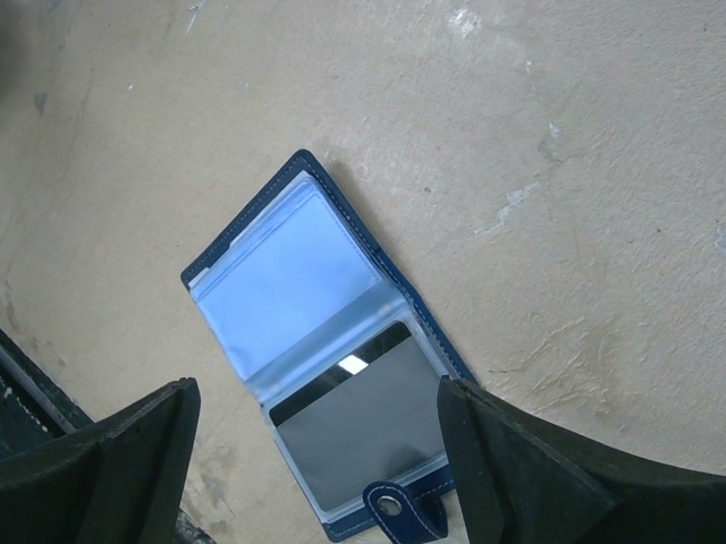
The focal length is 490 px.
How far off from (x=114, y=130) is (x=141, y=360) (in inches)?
5.76

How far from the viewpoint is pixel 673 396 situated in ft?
0.578

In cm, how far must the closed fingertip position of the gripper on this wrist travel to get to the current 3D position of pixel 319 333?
7.7

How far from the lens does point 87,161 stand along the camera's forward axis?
313mm

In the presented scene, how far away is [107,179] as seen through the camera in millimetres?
305

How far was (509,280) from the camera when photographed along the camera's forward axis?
199mm

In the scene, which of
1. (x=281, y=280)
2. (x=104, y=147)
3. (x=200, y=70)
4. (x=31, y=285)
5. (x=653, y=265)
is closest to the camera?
(x=653, y=265)

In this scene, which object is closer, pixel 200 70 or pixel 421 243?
pixel 421 243

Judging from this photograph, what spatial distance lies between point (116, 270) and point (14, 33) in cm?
21.1

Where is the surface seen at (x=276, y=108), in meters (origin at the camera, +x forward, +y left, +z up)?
(0.246, 0.044, 0.082)

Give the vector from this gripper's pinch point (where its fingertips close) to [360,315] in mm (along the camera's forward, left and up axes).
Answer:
(68, -12, 9)

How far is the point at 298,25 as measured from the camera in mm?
239

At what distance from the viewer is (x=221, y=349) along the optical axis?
0.819ft

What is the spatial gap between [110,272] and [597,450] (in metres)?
0.299

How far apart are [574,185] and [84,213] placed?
0.294 metres

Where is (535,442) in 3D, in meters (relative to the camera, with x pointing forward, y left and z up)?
(0.089, -0.030, -0.030)

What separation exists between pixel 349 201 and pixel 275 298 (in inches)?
2.26

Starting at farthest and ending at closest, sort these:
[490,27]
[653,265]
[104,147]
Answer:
[104,147], [490,27], [653,265]

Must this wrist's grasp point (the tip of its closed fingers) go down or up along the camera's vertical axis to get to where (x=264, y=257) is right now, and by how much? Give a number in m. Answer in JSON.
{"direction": "up", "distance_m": 0.035}

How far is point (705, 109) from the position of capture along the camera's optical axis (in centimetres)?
17.1

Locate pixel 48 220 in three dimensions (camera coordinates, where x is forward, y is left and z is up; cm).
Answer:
(33.4, 22.5, 3.7)

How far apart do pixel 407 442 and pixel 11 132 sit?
367mm

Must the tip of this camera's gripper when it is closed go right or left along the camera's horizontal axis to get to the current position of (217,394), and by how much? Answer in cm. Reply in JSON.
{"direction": "left", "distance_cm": 6.8}

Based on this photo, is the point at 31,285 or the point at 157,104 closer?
the point at 157,104

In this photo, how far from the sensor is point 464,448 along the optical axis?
124 millimetres

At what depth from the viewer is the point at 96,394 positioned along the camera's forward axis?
1.033 ft

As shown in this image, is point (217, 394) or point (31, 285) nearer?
point (217, 394)
